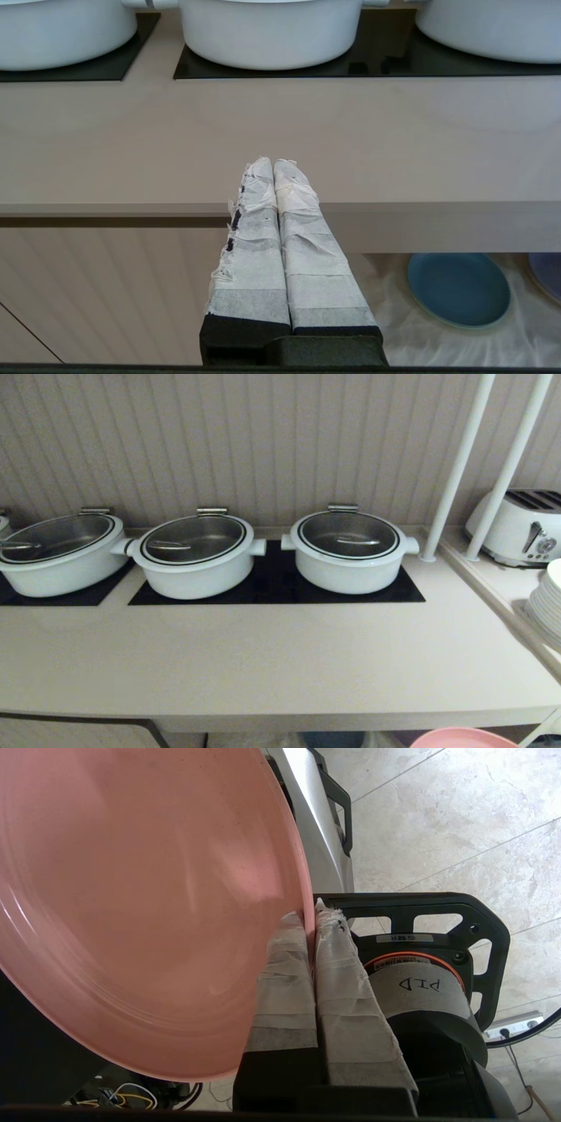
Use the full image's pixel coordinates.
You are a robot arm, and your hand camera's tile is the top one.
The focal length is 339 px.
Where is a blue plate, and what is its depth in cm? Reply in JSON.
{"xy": [458, 288], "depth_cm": 71.0}
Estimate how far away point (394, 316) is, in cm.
68.7
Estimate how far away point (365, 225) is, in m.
0.351
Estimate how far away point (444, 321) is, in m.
0.658
